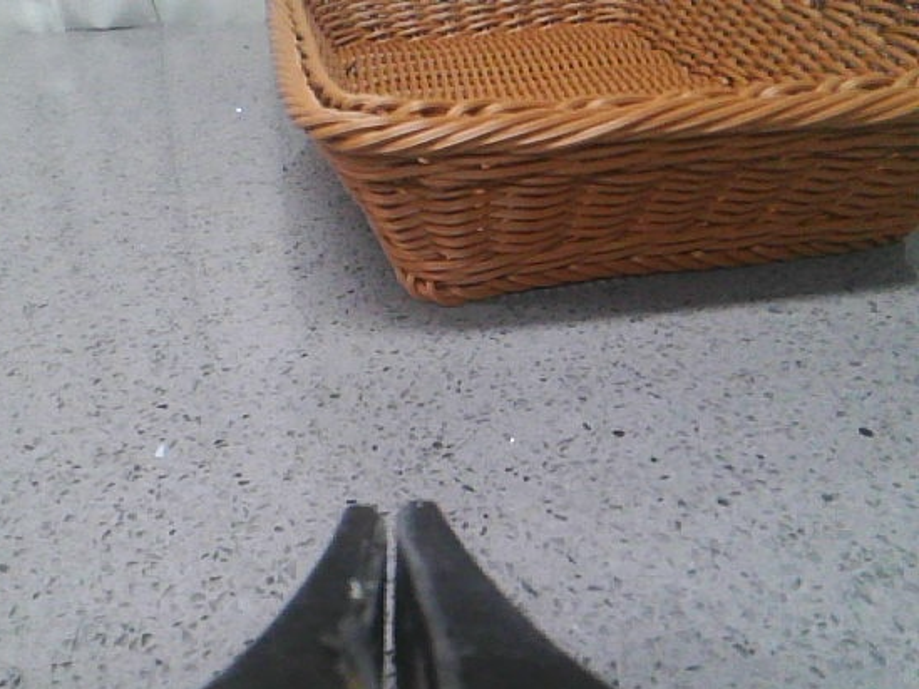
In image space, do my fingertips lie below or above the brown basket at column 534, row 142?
below
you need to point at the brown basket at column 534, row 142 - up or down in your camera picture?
up
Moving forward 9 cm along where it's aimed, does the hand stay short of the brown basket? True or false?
true
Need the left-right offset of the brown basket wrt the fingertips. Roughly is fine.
right by 4 cm
